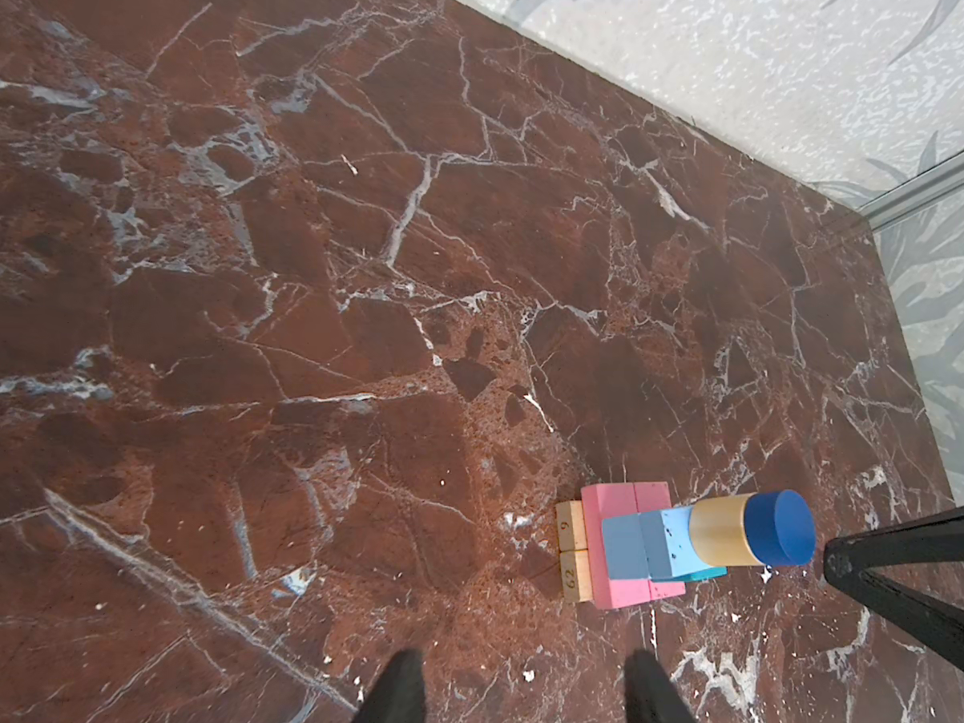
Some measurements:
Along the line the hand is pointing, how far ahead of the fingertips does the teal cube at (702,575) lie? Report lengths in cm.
14.0
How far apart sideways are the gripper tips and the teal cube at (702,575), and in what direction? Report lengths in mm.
right 89
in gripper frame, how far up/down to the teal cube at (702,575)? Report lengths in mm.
down 120
